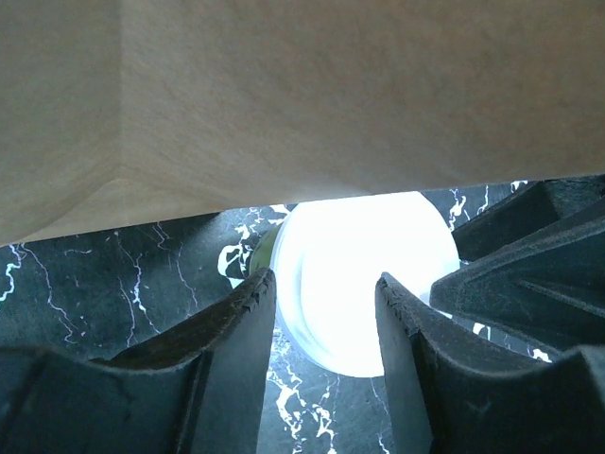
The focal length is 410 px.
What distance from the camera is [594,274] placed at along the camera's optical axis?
0.132m

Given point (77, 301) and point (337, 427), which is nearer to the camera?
point (77, 301)

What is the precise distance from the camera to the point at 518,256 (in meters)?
0.142

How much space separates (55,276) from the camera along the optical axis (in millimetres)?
237

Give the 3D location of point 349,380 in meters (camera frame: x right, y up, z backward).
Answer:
(0.035, -0.112, -0.295)

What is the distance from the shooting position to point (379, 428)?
0.300 meters

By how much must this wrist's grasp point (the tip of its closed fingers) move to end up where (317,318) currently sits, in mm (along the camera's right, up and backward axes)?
(-2, -17, -11)

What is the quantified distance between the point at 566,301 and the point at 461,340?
8.4 cm

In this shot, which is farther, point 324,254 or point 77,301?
point 77,301

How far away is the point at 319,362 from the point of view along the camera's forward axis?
0.544ft

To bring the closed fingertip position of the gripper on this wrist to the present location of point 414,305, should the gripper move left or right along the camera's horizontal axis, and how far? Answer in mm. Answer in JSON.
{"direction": "right", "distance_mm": 21}

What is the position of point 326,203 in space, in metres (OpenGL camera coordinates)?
(0.010, 0.009, -0.165)

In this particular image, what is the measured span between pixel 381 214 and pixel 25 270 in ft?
0.647

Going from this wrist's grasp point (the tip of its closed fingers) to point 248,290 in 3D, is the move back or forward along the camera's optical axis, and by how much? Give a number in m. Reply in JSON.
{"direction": "back", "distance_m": 0.029}

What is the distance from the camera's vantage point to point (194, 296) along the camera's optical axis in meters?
0.262

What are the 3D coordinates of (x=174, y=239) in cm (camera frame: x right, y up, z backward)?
(-7.9, -0.8, -26.1)

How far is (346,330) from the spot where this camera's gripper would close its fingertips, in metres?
0.028

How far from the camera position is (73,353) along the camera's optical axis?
0.776 feet

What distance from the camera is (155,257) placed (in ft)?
0.841

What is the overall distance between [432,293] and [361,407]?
0.165 m

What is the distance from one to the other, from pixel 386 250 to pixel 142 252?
158 mm

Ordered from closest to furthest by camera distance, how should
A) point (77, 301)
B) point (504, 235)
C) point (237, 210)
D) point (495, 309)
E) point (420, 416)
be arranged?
point (420, 416), point (495, 309), point (504, 235), point (77, 301), point (237, 210)

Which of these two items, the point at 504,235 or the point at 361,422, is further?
the point at 361,422

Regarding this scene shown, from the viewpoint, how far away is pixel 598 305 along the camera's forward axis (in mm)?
130

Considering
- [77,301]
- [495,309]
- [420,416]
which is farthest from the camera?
[77,301]

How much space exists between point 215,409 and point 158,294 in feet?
0.645

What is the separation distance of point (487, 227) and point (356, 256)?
0.240 ft
